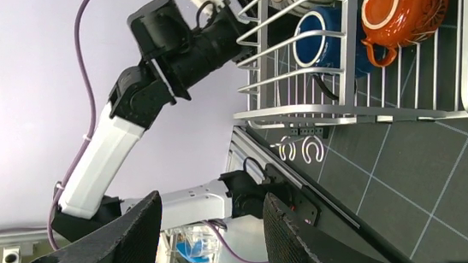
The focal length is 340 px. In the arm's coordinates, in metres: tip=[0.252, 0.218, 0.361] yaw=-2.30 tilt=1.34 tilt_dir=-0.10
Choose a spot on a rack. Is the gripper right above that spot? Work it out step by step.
Rack: at (435, 79)
Where the gripper would land: right of the picture
Offset right in the picture ≈ -0.128 m
Offset up in the picture ≈ 0.116 m
Picture right, in the arm's axes = (cos(yaw), sin(yaw)) = (cos(-2.30), sin(-2.30)) = (-0.666, -0.746)
Picture up, in the arm's axes = (-sin(yaw), cos(yaw)) = (0.746, -0.666)
Move = offset right × picture right + offset up × picture up = -0.128 × (-0.666, -0.746) + 0.116 × (0.746, -0.666) = (0.172, 0.018) m
Goal = tip + move = (0.252, 0.218) + (0.172, 0.018) = (0.424, 0.236) m
Length of the move = √(0.172² + 0.018²) = 0.173 m
Lined up (within 0.02 m)? 0.173 ≥ 0.02, so no
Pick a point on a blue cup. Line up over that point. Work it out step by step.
Blue cup: at (318, 51)
Where the gripper would land: right of the picture
Offset right in the picture ≈ -0.199 m
Offset up in the picture ≈ 0.156 m
Picture right, in the arm's axes = (cos(yaw), sin(yaw)) = (cos(-2.30), sin(-2.30)) = (-0.666, -0.746)
Picture up, in the arm's axes = (-sin(yaw), cos(yaw)) = (0.746, -0.666)
Move = offset right × picture right + offset up × picture up = -0.199 × (-0.666, -0.746) + 0.156 × (0.746, -0.666) = (0.249, 0.045) m
Goal = tip + move = (0.252, 0.218) + (0.249, 0.045) = (0.501, 0.263) m
Length of the move = √(0.249² + 0.045²) = 0.253 m
Lined up already (within 0.02 m)? 0.253 ≥ 0.02, so no
